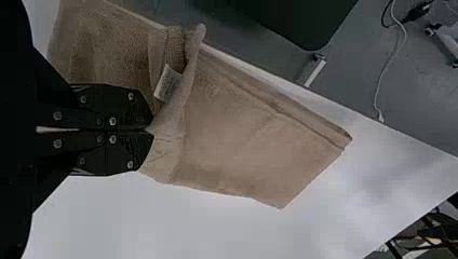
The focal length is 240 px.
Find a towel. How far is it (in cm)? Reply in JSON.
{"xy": [243, 145], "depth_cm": 33.2}
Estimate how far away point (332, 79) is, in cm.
133.1
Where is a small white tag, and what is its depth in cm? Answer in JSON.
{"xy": [171, 78], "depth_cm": 22.1}
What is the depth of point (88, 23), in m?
0.22
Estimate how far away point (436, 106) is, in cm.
171.9
